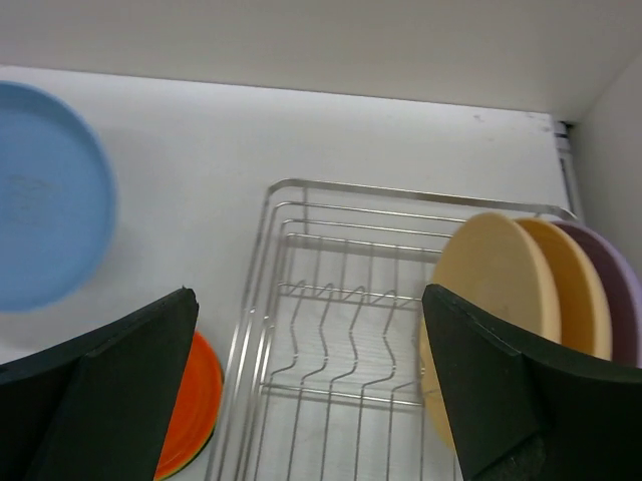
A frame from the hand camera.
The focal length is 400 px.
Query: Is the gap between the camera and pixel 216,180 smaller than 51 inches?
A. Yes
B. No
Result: A
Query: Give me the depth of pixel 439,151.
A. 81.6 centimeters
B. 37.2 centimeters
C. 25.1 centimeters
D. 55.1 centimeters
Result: D
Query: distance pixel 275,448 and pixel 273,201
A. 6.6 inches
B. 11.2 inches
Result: B
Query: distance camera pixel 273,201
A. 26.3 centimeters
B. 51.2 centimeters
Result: B
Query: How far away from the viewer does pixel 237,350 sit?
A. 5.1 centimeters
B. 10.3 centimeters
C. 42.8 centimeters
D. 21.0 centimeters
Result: C
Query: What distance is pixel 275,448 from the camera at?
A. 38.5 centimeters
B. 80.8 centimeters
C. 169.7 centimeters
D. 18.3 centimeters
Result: A
